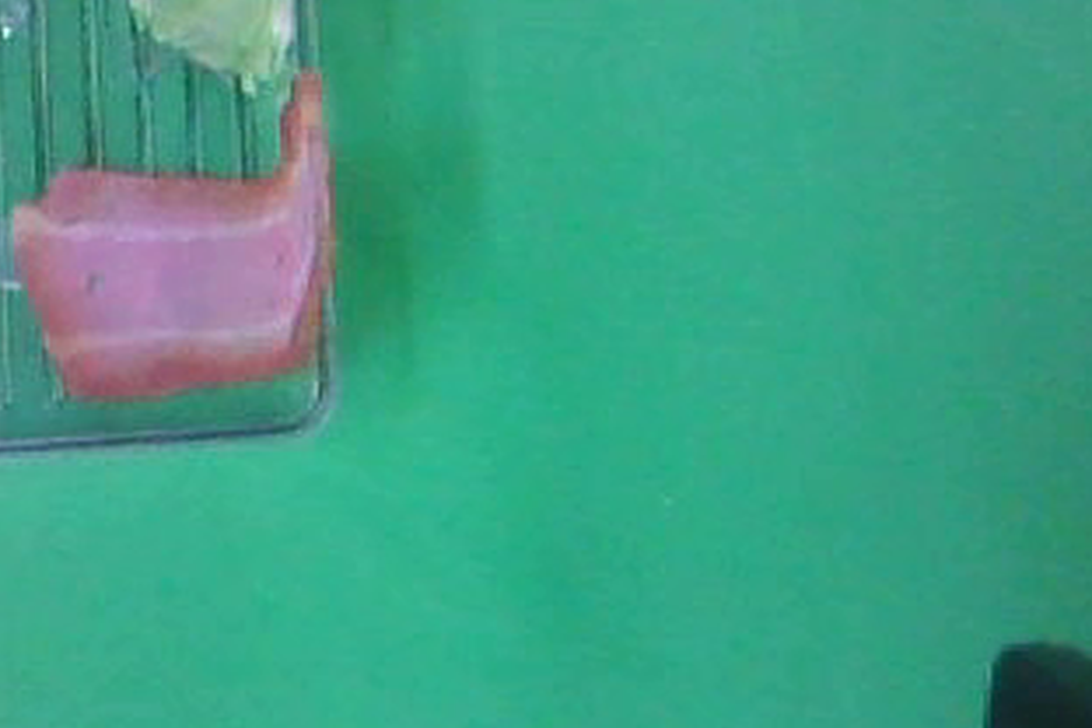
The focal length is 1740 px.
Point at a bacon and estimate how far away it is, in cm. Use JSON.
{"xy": [180, 271], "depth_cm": 36.8}
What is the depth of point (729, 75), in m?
0.376
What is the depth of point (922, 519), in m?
0.361
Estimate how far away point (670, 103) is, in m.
0.375
